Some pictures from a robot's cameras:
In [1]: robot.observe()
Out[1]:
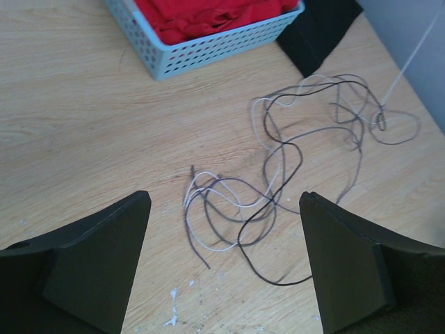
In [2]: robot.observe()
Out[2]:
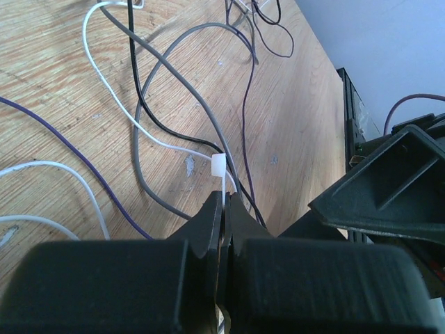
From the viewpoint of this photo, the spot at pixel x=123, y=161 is 150 mm away.
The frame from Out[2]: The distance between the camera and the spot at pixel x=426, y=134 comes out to 158 mm.
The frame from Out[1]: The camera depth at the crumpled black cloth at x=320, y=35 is 568 mm.
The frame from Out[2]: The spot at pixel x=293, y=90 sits 381 mm from the camera.
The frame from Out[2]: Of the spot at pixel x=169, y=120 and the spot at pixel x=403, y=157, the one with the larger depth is the spot at pixel x=169, y=120.
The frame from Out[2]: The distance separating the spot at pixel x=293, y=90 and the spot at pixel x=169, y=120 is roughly 249 mm.
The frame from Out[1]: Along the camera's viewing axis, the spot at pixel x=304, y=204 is 138 mm out.
